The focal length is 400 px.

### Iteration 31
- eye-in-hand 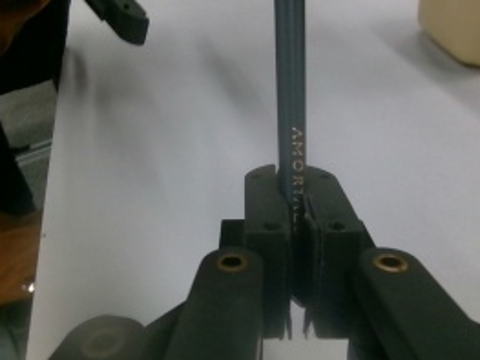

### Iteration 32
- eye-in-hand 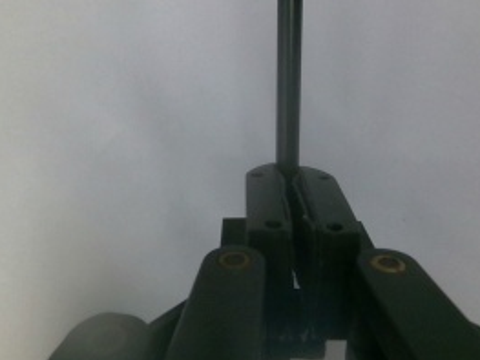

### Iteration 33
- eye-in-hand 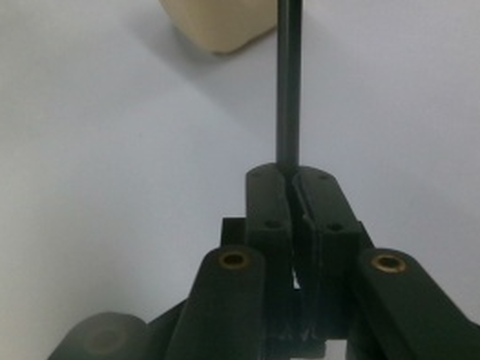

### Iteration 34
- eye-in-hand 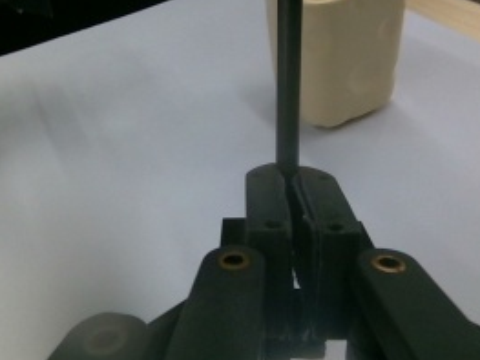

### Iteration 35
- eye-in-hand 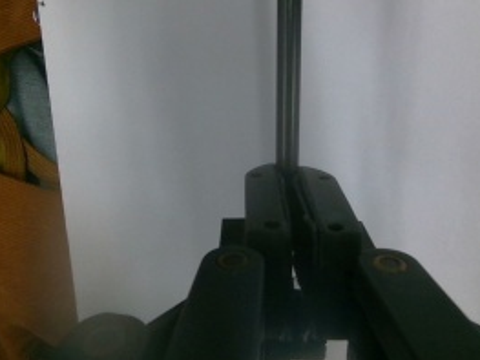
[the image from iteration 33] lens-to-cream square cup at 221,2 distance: 235 millimetres
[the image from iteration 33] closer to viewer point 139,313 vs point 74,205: point 139,313
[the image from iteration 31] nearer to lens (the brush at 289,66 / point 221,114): the brush at 289,66
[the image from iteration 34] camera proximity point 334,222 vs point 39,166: point 334,222
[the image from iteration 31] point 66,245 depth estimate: 234 millimetres
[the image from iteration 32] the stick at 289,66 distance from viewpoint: 82 millimetres
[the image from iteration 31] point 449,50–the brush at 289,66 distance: 247 millimetres
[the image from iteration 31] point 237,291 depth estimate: 63 millimetres
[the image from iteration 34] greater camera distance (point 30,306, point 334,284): point 30,306
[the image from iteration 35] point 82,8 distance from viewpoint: 161 millimetres
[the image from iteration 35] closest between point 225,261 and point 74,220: point 225,261
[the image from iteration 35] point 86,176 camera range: 172 millimetres
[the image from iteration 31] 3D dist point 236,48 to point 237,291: 312 millimetres
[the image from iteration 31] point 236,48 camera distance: 346 millimetres
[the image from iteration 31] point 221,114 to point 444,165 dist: 151 millimetres
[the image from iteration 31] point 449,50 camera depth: 275 millimetres
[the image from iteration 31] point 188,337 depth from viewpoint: 54 millimetres
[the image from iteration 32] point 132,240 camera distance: 143 millimetres
